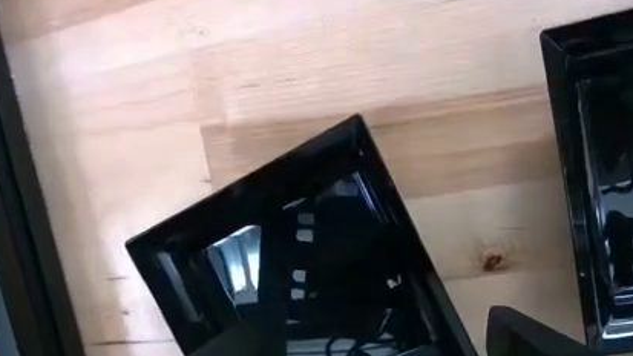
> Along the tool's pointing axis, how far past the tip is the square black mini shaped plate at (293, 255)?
I'd say 0.4 inches.
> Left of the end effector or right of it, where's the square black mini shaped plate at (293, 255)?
Left.
